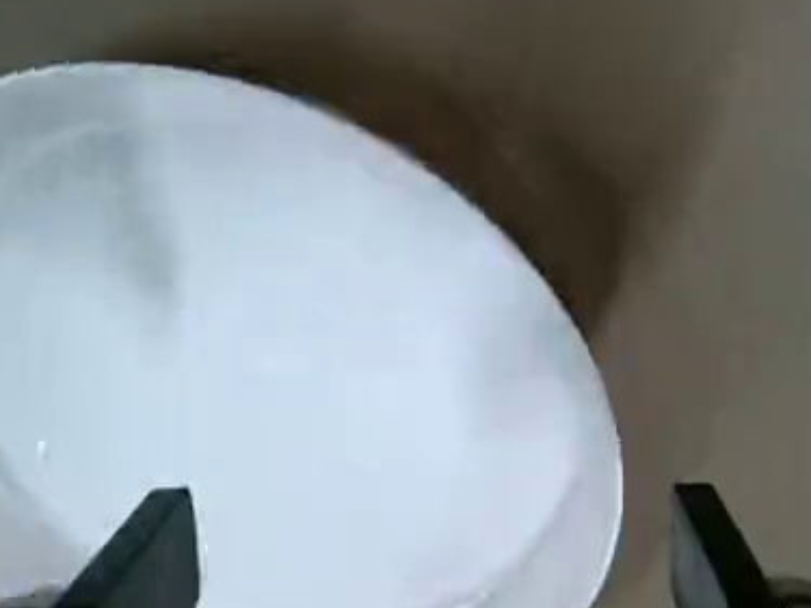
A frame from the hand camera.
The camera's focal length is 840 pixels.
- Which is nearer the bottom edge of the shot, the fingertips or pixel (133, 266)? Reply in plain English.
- The fingertips are nearer the bottom of the shot than pixel (133, 266).
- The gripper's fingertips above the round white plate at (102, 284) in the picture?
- No.
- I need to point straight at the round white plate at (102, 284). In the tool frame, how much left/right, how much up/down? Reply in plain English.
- To line the gripper up with the round white plate at (102, 284) in its own frame, it should move 8cm left and 3cm up.
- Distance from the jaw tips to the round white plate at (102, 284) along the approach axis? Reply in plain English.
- The approach depth from the fingertips to the round white plate at (102, 284) is about 4cm.
